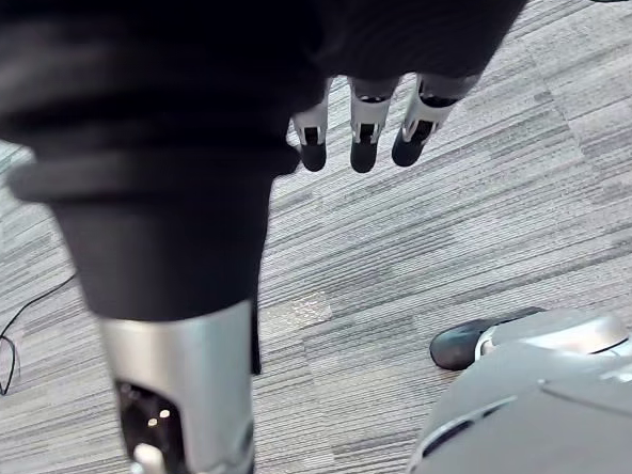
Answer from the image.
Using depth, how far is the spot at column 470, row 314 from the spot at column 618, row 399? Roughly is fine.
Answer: 44 cm
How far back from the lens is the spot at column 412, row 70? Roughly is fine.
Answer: 8 cm
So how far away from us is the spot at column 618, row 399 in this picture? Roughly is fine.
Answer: 11 cm
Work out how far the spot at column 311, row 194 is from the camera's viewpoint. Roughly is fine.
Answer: 63 cm
